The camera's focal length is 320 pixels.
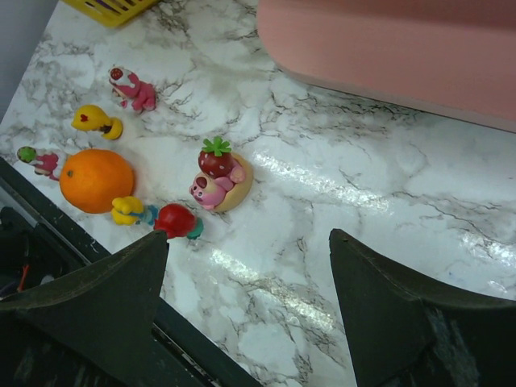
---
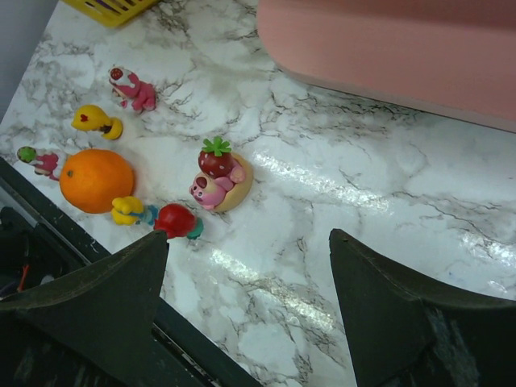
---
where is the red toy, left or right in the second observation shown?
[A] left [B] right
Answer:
[A]
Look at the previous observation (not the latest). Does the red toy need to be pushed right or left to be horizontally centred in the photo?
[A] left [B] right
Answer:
[B]
